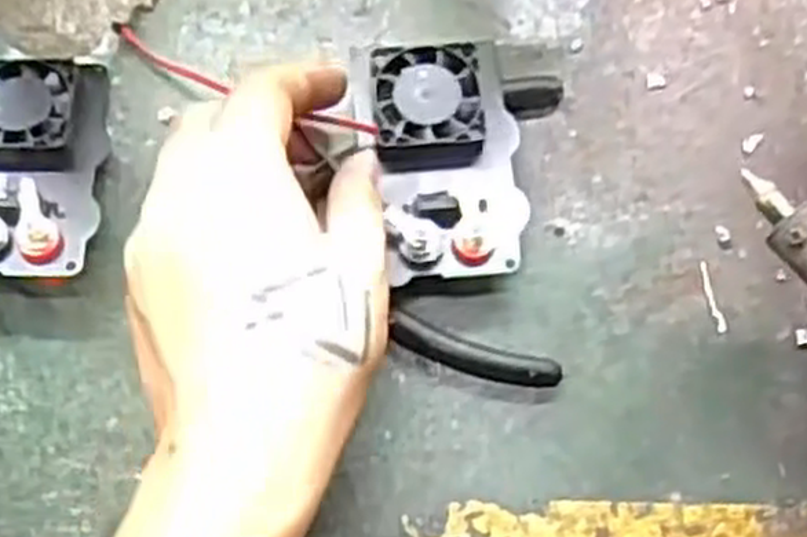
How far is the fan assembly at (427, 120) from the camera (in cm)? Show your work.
Edge pixels: (441, 43), (441, 278)
Physical span ≈ 8.4 cm
Span in the image = 278 − 43 = 235 px
Focal length ≈ 1060 px
Distance = focal length × physical span ÷ span in the image = 1060 × 8.4 ÷ 235 = 37.9 cm
